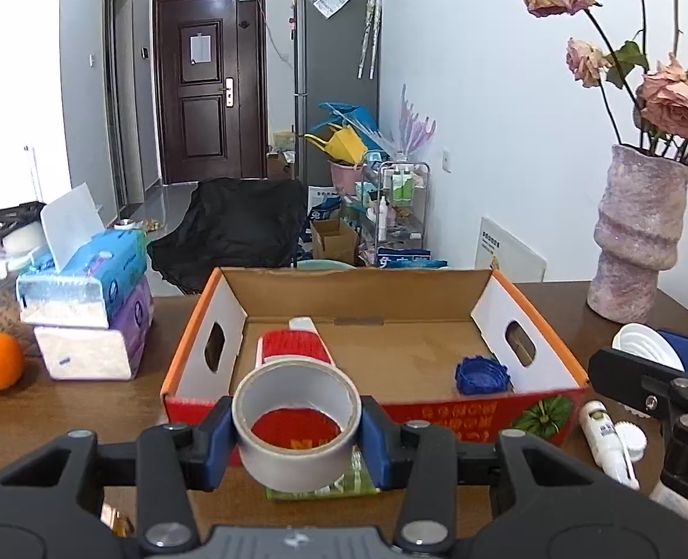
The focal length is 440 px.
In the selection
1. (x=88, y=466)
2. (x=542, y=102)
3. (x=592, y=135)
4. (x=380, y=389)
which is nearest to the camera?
(x=88, y=466)

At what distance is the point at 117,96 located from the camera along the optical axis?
3202 mm

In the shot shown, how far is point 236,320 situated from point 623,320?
20.62 inches

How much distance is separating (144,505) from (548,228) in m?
1.272

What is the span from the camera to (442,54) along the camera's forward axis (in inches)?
69.24

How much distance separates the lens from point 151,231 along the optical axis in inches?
115.54

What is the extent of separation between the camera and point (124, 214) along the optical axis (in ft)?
10.790

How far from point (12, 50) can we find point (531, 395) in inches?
116.03

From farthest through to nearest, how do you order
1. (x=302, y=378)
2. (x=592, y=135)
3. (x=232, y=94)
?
1. (x=232, y=94)
2. (x=592, y=135)
3. (x=302, y=378)

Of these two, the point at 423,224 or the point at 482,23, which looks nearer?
the point at 482,23

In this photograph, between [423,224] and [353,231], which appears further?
[353,231]

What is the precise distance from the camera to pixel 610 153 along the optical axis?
86.7 cm

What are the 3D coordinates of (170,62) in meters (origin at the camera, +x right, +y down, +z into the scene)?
(-1.745, -2.302, 3.923)

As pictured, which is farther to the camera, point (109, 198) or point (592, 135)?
point (109, 198)

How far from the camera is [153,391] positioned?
38.3 cm

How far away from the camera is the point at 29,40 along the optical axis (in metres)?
1.789

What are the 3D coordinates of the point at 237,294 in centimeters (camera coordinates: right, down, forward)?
(-12.2, 1.7, 49.1)

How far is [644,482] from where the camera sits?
0.286 m

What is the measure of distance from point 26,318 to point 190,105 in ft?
14.579

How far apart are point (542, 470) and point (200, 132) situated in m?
4.775

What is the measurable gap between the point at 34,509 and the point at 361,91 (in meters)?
3.071

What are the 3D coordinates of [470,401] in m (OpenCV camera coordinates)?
(0.091, 0.085, 0.293)

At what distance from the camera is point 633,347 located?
15.1 cm
